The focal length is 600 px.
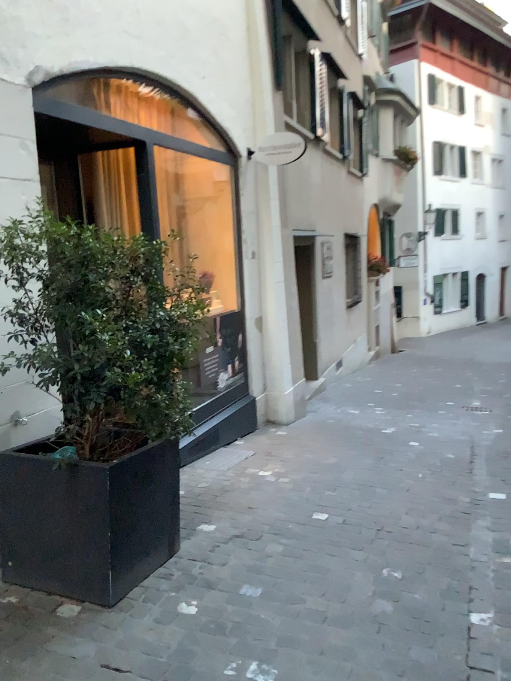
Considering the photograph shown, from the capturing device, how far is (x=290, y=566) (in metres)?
2.88

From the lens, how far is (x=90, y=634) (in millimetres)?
2311

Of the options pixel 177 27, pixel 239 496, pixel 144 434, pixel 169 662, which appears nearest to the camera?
pixel 169 662

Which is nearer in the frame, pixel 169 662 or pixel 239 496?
pixel 169 662

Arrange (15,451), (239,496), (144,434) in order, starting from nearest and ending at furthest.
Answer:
1. (144,434)
2. (15,451)
3. (239,496)

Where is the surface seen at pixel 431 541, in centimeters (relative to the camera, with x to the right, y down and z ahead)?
(95, 109, 322)

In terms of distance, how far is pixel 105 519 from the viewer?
253 cm

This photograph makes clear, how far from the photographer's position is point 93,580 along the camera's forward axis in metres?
2.55

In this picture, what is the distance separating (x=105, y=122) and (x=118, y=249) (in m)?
1.27

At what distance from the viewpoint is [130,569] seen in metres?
2.67

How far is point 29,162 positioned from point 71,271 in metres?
0.77

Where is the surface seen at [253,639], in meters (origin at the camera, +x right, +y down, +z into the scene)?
(-0.01, 1.15, 2.28)

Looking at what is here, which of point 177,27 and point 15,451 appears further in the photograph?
point 177,27

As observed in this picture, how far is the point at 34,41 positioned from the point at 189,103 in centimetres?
168

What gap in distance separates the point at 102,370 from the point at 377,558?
167cm

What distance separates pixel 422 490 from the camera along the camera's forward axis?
159 inches

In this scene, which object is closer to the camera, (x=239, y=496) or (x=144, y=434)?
(x=144, y=434)

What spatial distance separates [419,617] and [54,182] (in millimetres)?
3439

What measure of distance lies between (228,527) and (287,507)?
18.5 inches

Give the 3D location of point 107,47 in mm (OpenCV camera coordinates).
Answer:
(-887, -1762, 3580)

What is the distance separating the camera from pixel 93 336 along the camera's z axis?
230cm

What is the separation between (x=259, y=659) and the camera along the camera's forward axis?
7.10ft

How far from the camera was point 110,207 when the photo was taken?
4.66 metres
